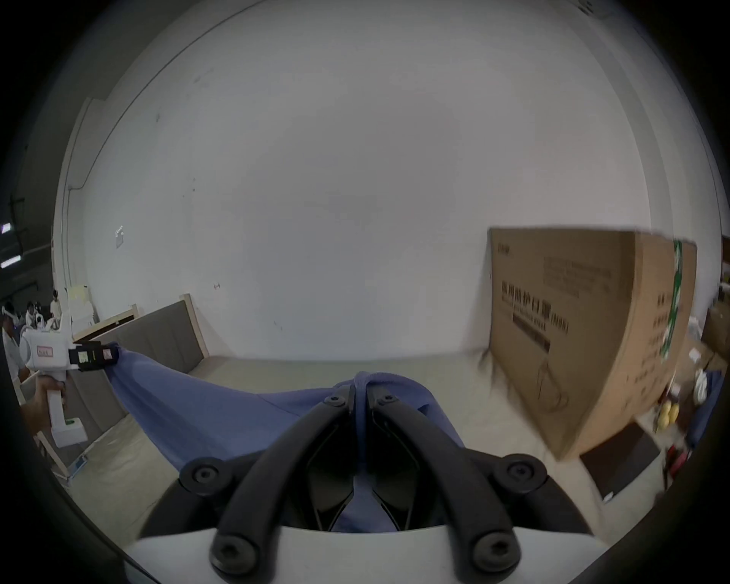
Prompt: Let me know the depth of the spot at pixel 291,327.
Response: 35.4in.

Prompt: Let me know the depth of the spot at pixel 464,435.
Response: 16.8in.

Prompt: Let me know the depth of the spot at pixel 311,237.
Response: 31.3in.

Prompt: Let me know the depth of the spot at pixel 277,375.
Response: 32.0in.

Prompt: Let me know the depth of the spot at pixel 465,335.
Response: 32.5in.

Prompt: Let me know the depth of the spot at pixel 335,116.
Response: 26.1in.

